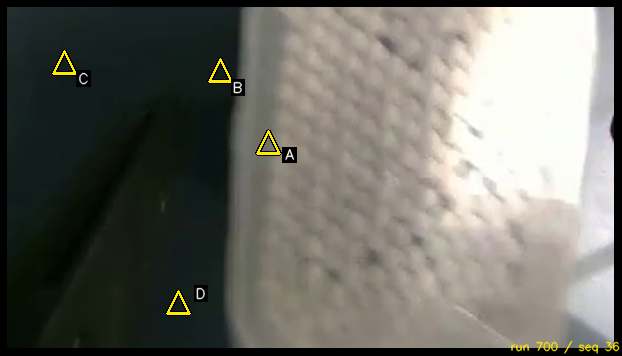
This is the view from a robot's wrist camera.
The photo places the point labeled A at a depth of 0.11 m.
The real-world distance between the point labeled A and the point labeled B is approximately 0.09 m.
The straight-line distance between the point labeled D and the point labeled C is 0.09 m.
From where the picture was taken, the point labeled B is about 0.19 m away.
